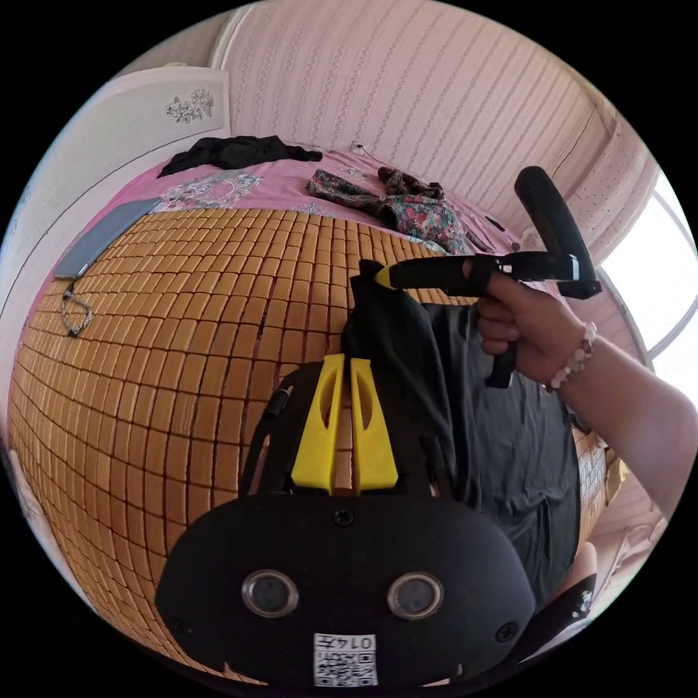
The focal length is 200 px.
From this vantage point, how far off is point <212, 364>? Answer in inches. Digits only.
6.4

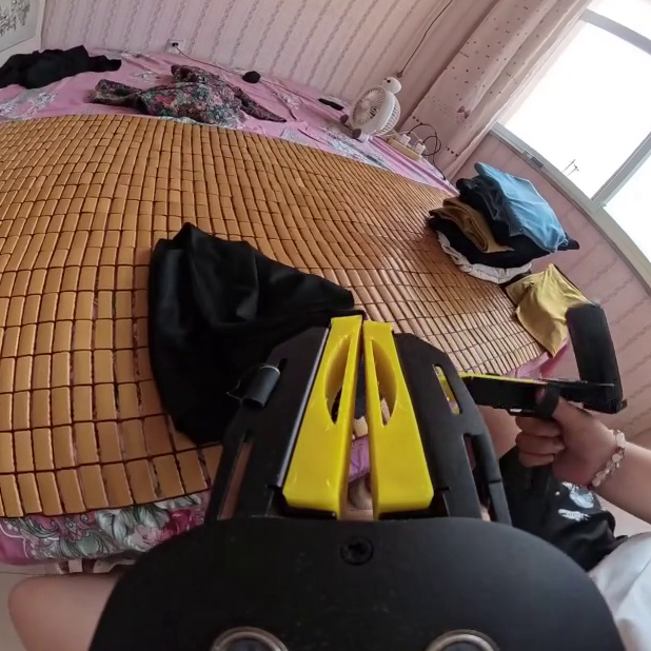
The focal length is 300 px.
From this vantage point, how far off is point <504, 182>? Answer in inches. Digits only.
24.2

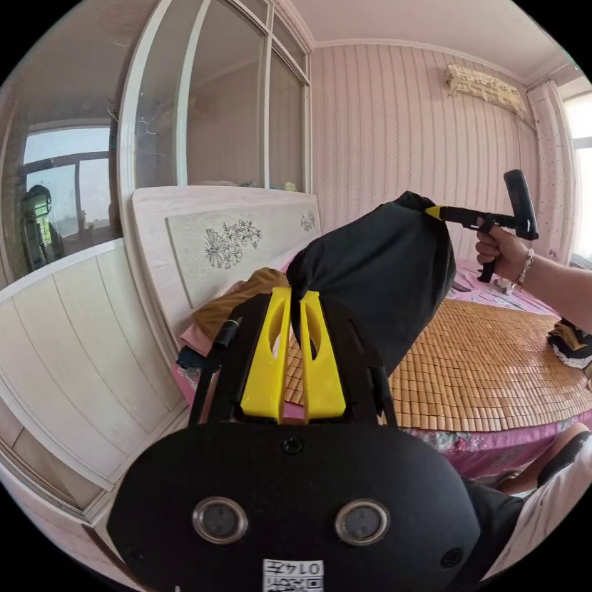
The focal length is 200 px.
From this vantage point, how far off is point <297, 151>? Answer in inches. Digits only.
70.4

